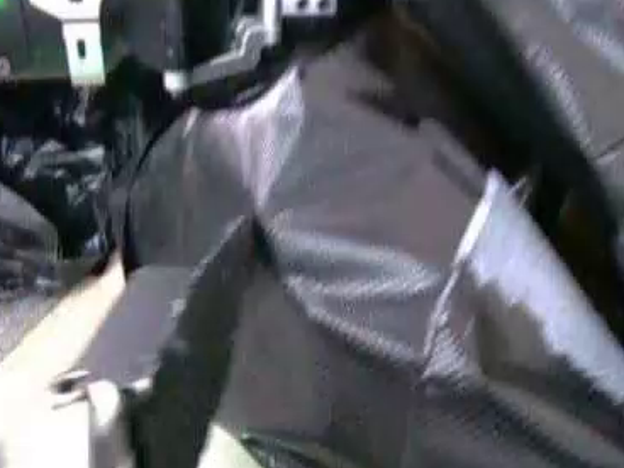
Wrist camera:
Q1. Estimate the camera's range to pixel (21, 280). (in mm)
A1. 804

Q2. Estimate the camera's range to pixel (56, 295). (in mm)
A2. 797

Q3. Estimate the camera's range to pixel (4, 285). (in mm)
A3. 809

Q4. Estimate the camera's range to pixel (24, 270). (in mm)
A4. 798

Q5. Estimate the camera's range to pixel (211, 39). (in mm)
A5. 285

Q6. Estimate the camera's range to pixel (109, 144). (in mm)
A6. 807

